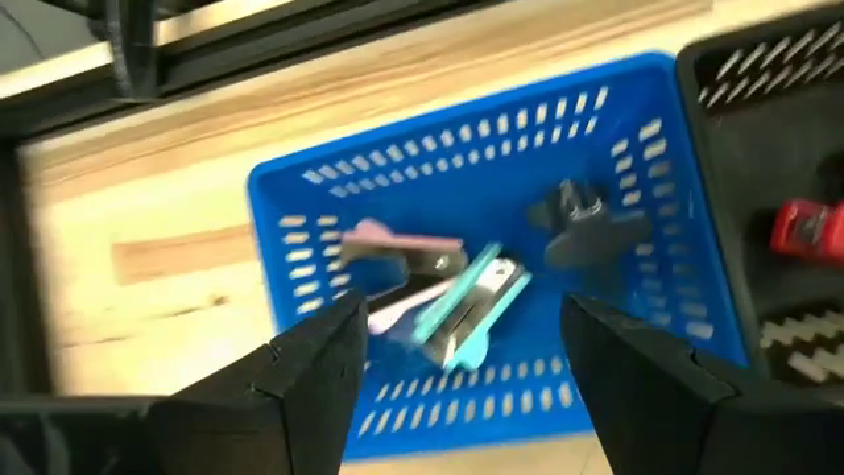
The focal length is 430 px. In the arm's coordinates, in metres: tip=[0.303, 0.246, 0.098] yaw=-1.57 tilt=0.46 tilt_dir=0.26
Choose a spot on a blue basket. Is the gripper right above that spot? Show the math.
Blue basket: at (443, 173)
Spot straight below the gripper: (471, 303)
Error right in the image ≈ -0.012 m
Error up in the image ≈ 0.059 m
Image right, in the arm's axes = (cos(yaw), sin(yaw)) = (cos(-1.57), sin(-1.57)) = (0.001, -1.000)
Image up, in the arm's axes = (-sin(yaw), cos(yaw)) = (1.000, 0.001)
Move = error right × image right + error up × image up = -0.012 × (0.001, -1.000) + 0.059 × (1.000, 0.001) = (0.059, 0.012) m
Target = tip + move = (0.303, 0.246) + (0.059, 0.012) = (0.362, 0.258) m
Distance to move = √(0.059² + 0.012²) = 0.060 m
Lined up (within 0.02 m)? 0.060 ≥ 0.02, so no
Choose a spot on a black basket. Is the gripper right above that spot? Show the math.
Black basket: at (762, 71)
Spot straight below the gripper: (471, 303)
Error right in the image ≈ 0.107 m
Error up in the image ≈ 0.084 m
Image right, in the arm's axes = (cos(yaw), sin(yaw)) = (cos(-1.57), sin(-1.57)) = (0.001, -1.000)
Image up, in the arm's axes = (-sin(yaw), cos(yaw)) = (1.000, 0.001)
Move = error right × image right + error up × image up = 0.107 × (0.001, -1.000) + 0.084 × (1.000, 0.001) = (0.084, -0.107) m
Target = tip + move = (0.303, 0.246) + (0.084, -0.107) = (0.387, 0.139) m
Distance to move = √(0.084² + (-0.107)²) = 0.136 m
Lined up (within 0.02 m)? 0.136 ≥ 0.02, so no
